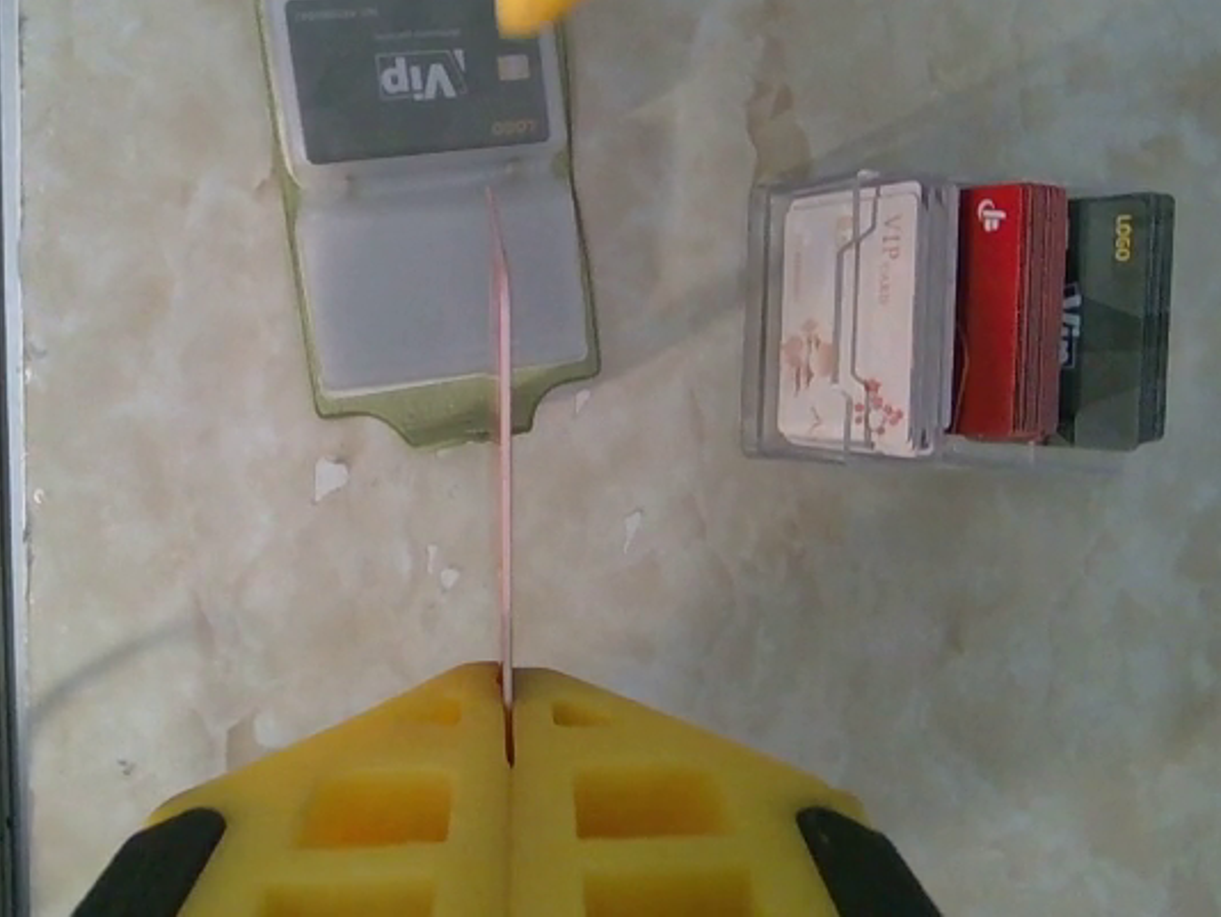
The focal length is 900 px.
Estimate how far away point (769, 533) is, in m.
0.355
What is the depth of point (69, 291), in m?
0.300
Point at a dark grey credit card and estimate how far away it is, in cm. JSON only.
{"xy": [410, 72], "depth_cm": 30.5}
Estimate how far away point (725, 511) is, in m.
0.351
